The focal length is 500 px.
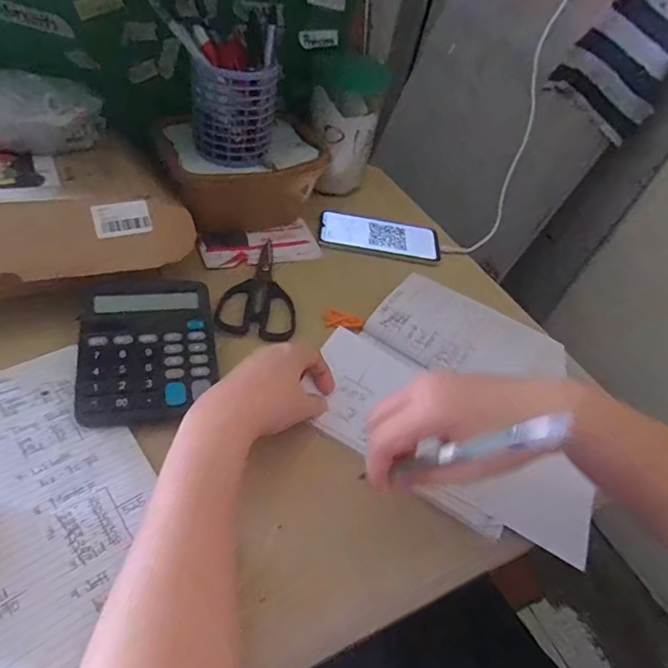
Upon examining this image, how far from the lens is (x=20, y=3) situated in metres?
0.479

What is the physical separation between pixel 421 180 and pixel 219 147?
89.8 cm

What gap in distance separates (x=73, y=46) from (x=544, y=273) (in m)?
1.062

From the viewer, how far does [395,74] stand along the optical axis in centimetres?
154.4

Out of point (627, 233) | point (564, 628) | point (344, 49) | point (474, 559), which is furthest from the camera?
point (627, 233)

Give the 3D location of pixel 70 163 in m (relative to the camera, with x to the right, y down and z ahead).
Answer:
(-0.278, -0.181, 0.514)

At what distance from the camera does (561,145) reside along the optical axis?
101.1 cm

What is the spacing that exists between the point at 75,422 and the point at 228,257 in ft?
0.848

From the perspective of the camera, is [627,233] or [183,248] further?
[627,233]

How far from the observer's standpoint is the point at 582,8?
0.932m

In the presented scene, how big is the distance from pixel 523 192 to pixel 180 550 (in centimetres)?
104.9

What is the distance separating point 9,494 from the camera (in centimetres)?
34.3

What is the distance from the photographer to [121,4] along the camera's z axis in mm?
513

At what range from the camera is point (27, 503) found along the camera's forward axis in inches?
13.49

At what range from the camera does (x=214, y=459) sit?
329mm

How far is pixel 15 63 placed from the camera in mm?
506

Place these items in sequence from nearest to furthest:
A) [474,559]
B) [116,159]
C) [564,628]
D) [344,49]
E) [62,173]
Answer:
1. [474,559]
2. [62,173]
3. [116,159]
4. [344,49]
5. [564,628]

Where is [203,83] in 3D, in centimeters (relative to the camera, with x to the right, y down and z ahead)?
(-13.3, -25.5, 50.1)

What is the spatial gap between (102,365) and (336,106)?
432mm

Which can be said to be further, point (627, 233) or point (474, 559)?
point (627, 233)

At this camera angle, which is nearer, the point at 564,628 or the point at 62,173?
the point at 62,173

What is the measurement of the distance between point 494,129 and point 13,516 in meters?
1.134

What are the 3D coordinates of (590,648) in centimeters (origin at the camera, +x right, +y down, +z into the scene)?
(51.8, 63.5, 102.2)
